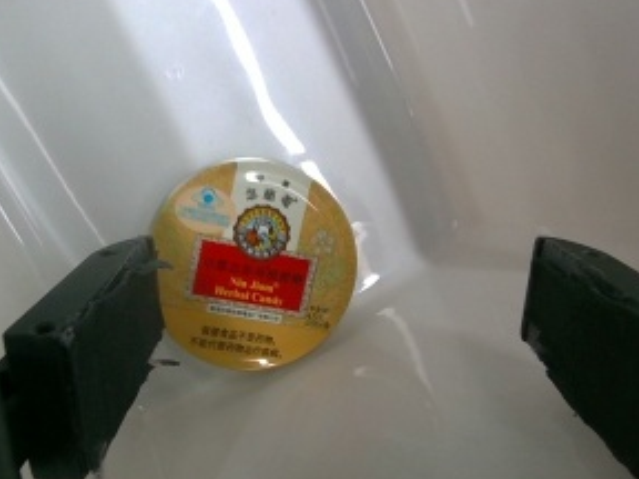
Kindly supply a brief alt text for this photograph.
Round candy tin between gripper fingers
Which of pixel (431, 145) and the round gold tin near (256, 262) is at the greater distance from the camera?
Pixel (431, 145).
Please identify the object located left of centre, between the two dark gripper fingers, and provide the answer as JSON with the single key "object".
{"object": "round gold tin of herbal candy"}
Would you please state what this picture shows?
The picture shows a round gold tin with a red label reading "Herbal Candy" lying in a glossy white container, with a dark gripper finger on either side.
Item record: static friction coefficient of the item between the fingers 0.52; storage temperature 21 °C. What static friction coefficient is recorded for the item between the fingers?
0.52
